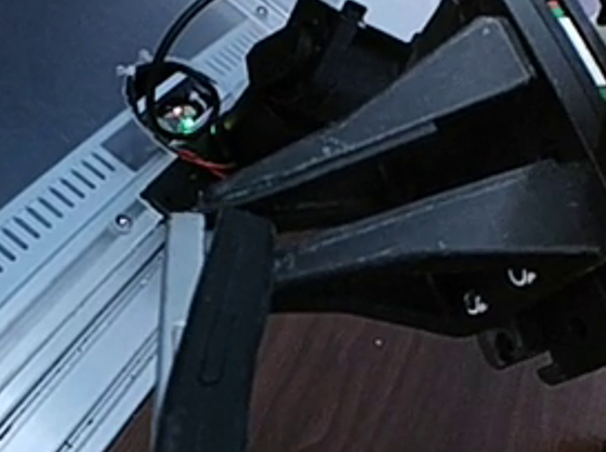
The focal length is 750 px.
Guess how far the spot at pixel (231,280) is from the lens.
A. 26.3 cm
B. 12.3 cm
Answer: B
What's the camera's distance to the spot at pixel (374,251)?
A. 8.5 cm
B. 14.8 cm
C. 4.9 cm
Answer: B
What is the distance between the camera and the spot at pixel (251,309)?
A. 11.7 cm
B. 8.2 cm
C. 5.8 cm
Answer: A
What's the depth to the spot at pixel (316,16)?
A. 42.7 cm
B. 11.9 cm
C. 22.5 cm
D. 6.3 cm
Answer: A
